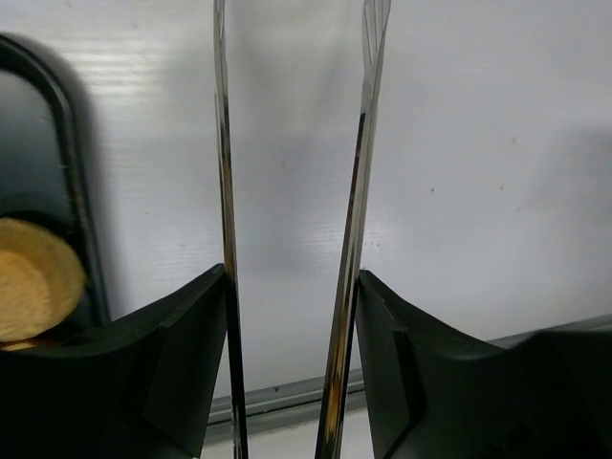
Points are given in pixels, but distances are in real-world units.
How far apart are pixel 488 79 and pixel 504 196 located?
0.316 ft

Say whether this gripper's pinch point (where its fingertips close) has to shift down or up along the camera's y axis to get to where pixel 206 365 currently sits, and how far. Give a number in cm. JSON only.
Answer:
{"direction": "down", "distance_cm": 2.4}

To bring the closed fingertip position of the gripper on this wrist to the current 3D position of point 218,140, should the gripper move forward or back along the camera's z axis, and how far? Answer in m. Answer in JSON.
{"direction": "forward", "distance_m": 0.079}

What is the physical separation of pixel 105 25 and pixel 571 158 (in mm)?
354

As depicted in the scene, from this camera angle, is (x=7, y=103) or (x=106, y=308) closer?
(x=7, y=103)

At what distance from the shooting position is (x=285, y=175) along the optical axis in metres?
0.249

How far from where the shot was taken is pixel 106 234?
0.228 metres

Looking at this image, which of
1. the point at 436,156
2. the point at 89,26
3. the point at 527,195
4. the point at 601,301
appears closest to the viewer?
the point at 89,26

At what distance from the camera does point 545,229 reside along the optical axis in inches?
13.29

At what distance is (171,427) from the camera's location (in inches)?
3.43

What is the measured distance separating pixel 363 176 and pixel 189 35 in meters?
0.138

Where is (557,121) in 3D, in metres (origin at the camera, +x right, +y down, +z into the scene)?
(0.201, -0.089, 0.298)

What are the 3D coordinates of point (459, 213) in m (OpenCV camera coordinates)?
(0.124, -0.016, 0.302)

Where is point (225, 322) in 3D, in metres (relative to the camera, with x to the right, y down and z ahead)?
(-0.031, 0.034, 0.142)

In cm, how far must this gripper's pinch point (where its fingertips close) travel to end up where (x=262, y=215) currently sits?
11.1

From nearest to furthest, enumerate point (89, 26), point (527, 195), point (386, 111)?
point (89, 26) → point (386, 111) → point (527, 195)

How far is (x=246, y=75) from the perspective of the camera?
0.220m

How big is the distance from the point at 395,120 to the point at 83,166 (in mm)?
193

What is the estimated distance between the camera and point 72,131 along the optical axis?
18.4cm

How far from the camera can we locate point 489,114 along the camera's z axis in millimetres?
277

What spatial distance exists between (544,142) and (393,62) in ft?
0.502

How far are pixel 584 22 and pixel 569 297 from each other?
255 millimetres

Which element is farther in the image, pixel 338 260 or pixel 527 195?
pixel 527 195

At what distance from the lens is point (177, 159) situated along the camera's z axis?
22.5 cm

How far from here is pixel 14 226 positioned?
19.2 centimetres

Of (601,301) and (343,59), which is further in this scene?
(601,301)

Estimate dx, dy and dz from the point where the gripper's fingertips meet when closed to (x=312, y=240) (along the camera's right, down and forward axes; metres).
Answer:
(0.011, -0.011, 0.122)
